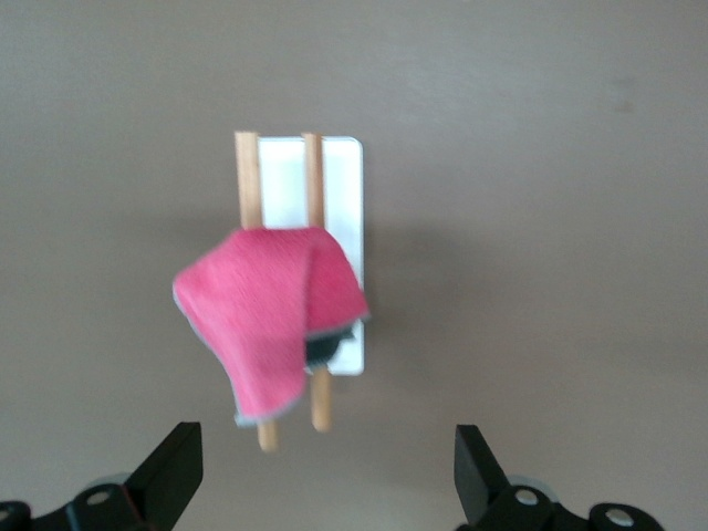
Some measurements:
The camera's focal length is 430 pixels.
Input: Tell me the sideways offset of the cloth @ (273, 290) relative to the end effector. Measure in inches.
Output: 1.8 left
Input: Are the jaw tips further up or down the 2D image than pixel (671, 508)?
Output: Up.
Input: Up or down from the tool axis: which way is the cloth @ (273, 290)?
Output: up
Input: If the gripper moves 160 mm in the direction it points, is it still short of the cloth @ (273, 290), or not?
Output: No.
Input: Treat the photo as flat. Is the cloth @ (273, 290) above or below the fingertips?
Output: Above.
